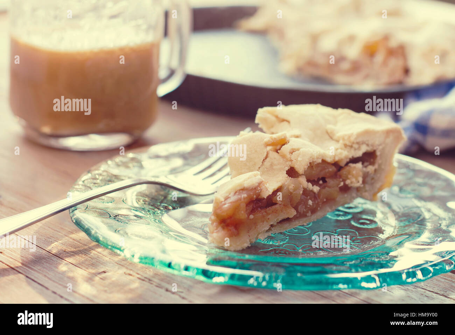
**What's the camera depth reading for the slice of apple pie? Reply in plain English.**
It's about 40.8 centimeters away.

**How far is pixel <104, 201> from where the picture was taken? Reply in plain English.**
It's 39.5 centimeters away.

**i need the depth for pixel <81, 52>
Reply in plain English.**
Maybe 47.9 centimeters.

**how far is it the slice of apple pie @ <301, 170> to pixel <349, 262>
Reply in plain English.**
Somewhere around 7.0 centimeters.

